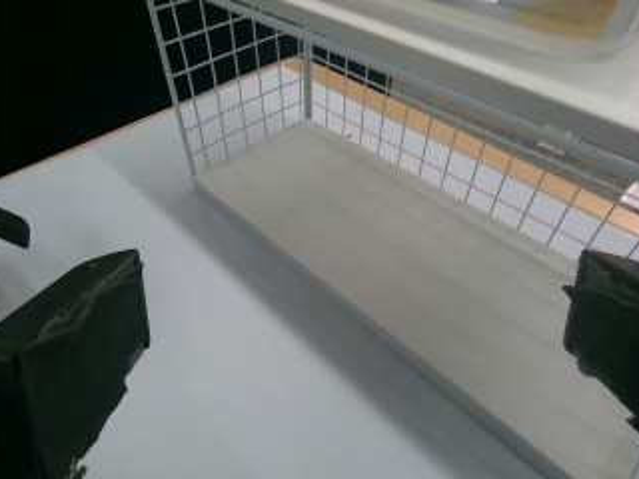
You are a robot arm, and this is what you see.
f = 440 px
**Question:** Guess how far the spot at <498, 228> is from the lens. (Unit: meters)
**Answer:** 0.361 meters

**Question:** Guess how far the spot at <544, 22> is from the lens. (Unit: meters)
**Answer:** 0.162 meters

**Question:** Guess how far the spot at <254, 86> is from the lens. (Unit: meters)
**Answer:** 0.558 meters

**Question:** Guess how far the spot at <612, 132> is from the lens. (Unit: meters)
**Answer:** 0.134 meters

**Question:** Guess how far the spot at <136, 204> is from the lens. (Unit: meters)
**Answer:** 0.409 meters

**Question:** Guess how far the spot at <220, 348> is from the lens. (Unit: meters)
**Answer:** 0.305 meters

